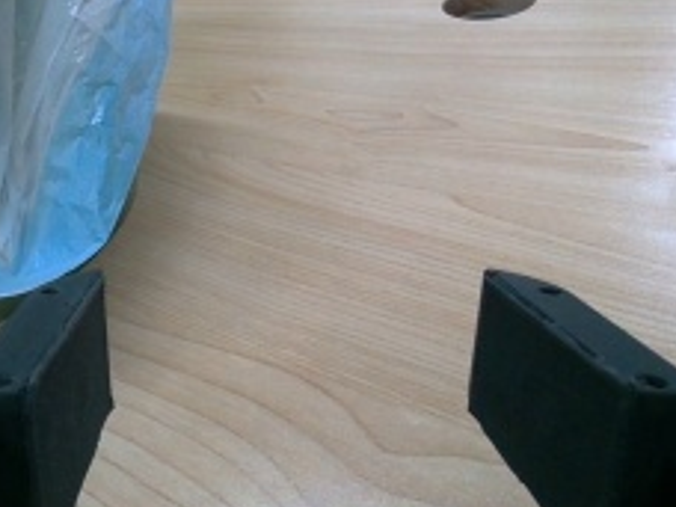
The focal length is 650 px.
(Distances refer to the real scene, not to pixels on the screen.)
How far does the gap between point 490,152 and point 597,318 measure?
0.622 feet

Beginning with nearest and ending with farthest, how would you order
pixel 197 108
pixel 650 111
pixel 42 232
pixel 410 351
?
pixel 42 232 → pixel 410 351 → pixel 650 111 → pixel 197 108

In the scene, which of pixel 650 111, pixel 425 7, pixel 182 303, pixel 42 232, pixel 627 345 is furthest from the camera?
pixel 425 7

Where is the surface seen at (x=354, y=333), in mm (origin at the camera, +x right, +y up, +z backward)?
(4, -25, -205)

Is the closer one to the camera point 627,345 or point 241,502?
point 627,345

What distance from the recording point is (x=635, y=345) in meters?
0.08

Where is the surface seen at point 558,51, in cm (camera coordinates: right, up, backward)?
(10.2, 9.5, -32.8)

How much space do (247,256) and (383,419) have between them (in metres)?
0.09

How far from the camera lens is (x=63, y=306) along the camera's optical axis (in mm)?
86

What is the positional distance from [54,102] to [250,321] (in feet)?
0.30

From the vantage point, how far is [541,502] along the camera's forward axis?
0.09 meters

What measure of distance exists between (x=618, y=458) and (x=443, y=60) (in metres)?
0.29

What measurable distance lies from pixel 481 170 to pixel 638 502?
19.7 cm

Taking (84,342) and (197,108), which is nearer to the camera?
(84,342)

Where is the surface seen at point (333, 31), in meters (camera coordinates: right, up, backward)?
(-0.004, 0.130, -0.385)

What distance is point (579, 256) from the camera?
0.724 ft

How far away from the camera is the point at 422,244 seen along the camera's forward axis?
0.764ft

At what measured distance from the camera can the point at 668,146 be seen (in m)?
0.26

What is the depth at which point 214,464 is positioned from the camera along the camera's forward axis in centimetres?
17.2

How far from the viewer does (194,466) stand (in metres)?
0.17

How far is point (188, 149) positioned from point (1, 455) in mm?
251

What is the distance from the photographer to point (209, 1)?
0.46 metres

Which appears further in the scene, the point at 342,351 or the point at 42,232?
the point at 342,351
